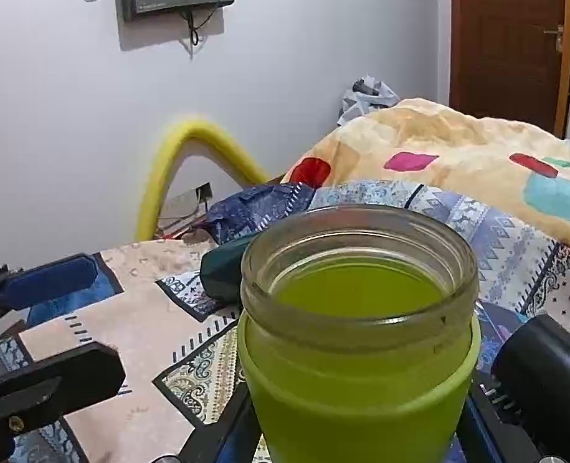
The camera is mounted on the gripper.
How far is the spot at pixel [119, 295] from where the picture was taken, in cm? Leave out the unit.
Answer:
40.2
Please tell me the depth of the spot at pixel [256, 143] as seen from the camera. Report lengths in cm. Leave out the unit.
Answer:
159.8
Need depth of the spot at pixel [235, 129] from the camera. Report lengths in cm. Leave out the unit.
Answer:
151.0
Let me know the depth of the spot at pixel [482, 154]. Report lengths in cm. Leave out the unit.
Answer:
62.6
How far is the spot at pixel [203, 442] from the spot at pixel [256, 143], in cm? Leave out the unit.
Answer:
157.8
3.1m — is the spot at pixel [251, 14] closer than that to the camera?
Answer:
yes
